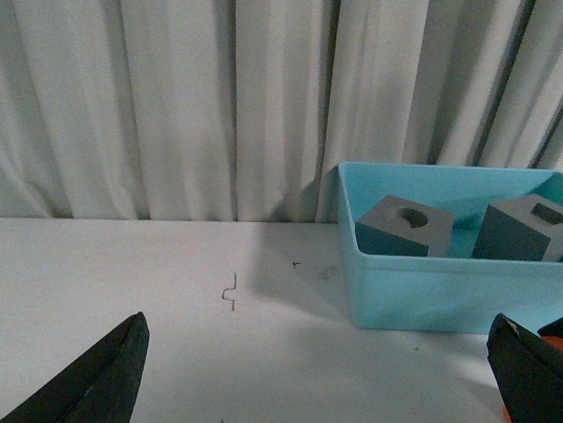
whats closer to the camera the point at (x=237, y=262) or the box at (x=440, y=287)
box at (x=440, y=287)
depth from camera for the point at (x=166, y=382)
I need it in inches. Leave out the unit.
15.5
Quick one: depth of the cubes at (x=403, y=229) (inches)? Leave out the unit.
18.9
